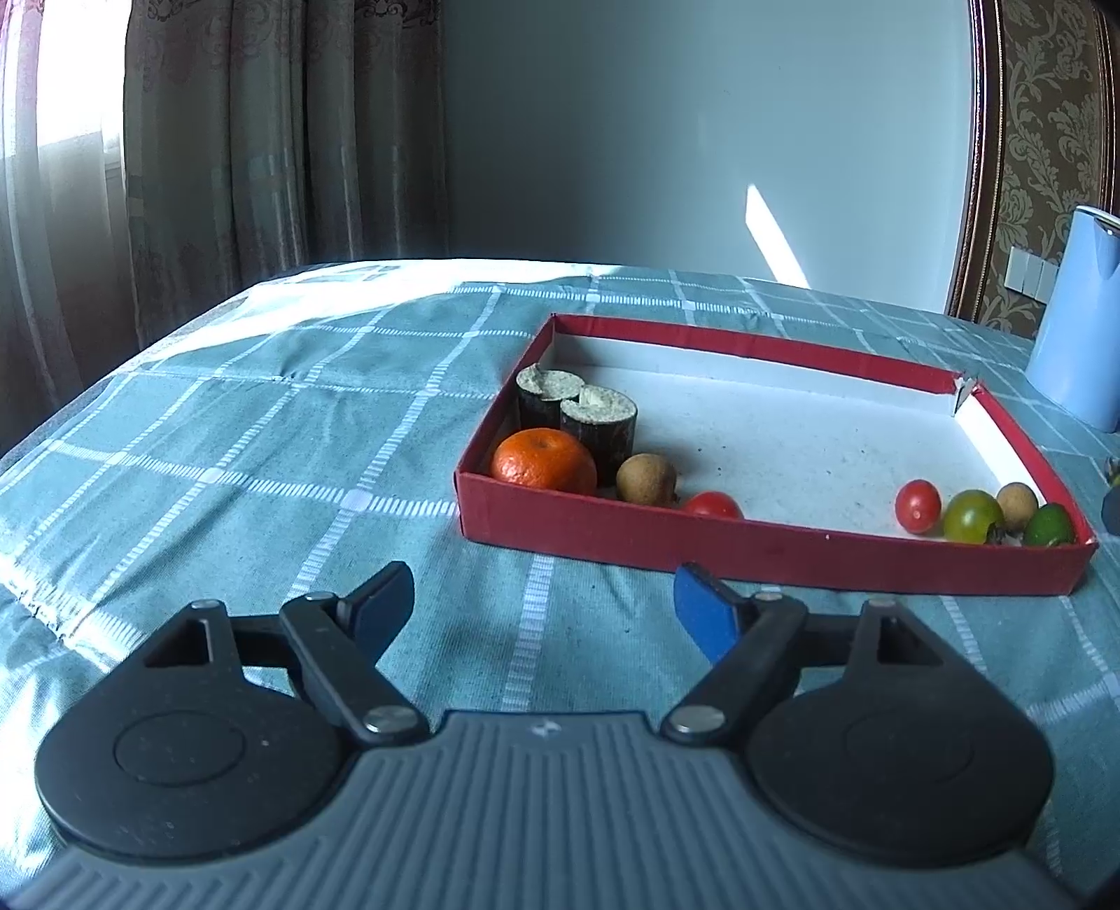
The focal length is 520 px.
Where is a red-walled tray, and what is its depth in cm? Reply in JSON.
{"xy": [779, 396], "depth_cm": 31.4}
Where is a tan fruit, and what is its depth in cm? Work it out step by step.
Position in the image: (647, 478)
Edges: (616, 475), (675, 482)
Size in pixels = √((675 - 616)² + (482 - 475)²) = 59 px
True size ≈ 2.4 cm
Depth = focal length × true size / size in pixels = 520 × 2.4 / 59 = 21.2 cm
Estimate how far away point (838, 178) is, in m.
0.865
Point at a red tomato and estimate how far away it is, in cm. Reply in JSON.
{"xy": [919, 500], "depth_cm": 19.7}
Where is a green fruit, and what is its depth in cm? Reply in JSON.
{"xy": [974, 516], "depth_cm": 17.5}
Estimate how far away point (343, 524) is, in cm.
21.0
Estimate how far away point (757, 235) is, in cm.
100.3
